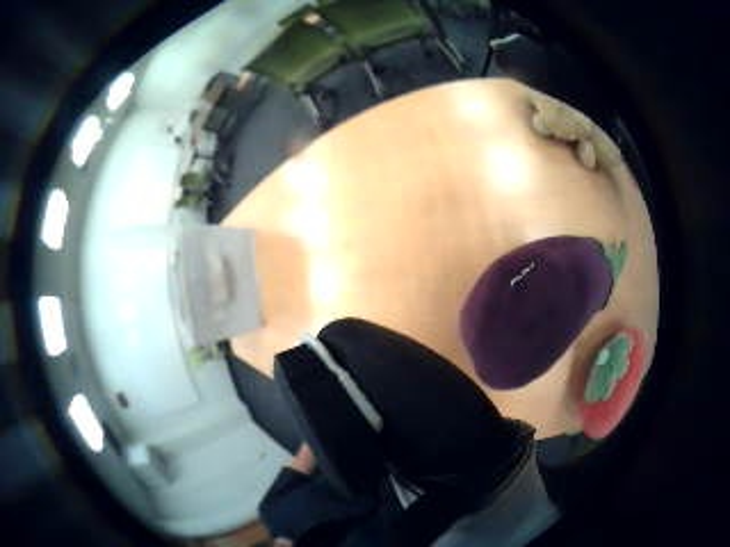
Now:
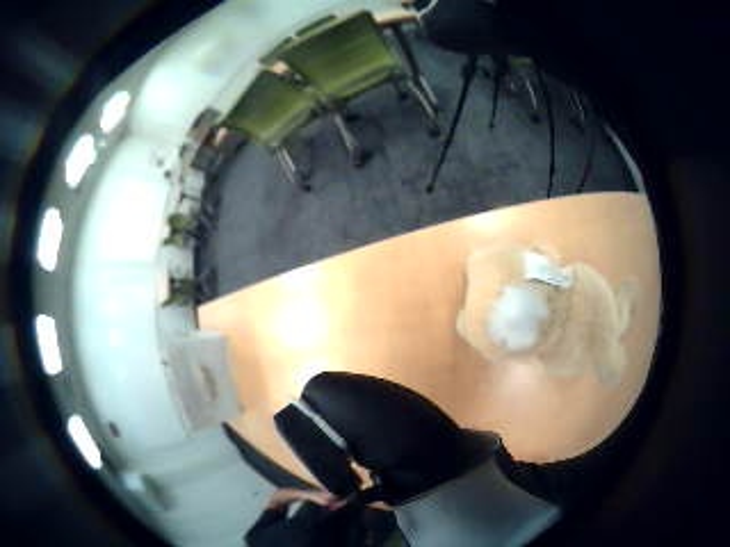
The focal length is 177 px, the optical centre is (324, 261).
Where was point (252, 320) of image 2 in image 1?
[291, 198]
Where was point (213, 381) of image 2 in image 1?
[232, 278]
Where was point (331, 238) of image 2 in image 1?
hidden
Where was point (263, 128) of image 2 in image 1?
[288, 73]
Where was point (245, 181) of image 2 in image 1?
[262, 134]
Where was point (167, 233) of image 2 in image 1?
[179, 194]
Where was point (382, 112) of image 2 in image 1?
[408, 67]
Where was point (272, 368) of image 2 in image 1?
[316, 246]
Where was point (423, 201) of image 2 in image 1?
hidden
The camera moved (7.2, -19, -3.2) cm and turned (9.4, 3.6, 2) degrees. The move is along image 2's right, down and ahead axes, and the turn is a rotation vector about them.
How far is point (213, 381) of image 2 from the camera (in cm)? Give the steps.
Match in image 1: (232, 278)
Lens distortion: too large to triangulate
Estimated depth ≈ 32.2 cm
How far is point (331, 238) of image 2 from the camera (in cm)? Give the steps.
Match in image 1: hidden, so can't triangulate
Estimated depth ≈ 111.5 cm
